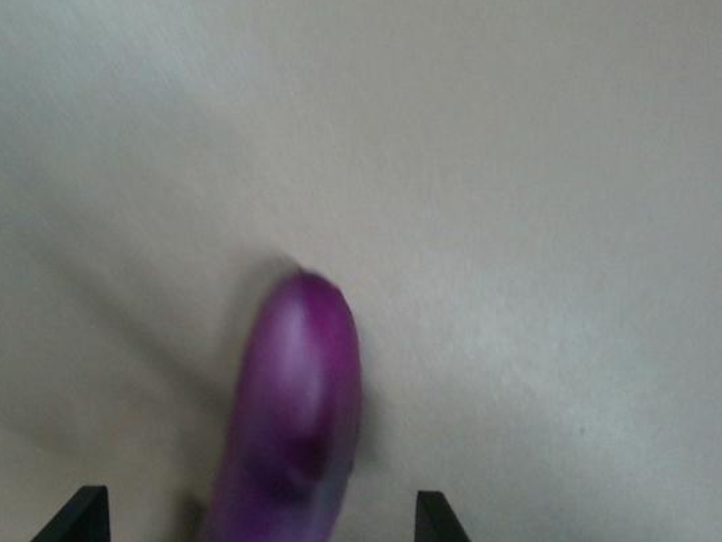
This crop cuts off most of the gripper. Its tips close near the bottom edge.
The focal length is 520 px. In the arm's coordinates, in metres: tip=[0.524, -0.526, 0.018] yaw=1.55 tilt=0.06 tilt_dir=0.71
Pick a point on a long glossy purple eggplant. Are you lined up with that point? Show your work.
Long glossy purple eggplant: pixel (272, 511)
Spot straight below the gripper: (263, 520)
Error right in the picture ~ 0.004 m
Error up in the picture ~ 0.013 m
Picture right, in the arm's axes = (cos(yaw), sin(yaw)) = (cos(1.55), sin(1.55)) = (0.021, 1.000)
Picture up, in the arm's axes = (-sin(yaw), cos(yaw)) = (-1.000, 0.021)
Move = error right * picture right + error up * picture up = 0.004 * (0.021, 1.000) + 0.013 * (-1.000, 0.021) = (-0.013, 0.004) m
New position = tip + move = (0.524, -0.526) + (-0.013, 0.004) = (0.511, -0.522) m
Length of the move = sqrt((-0.013)**2 + 0.004**2) = 0.014 m
Lined up (within 0.02 m)? 0.014 < 0.02, so yes
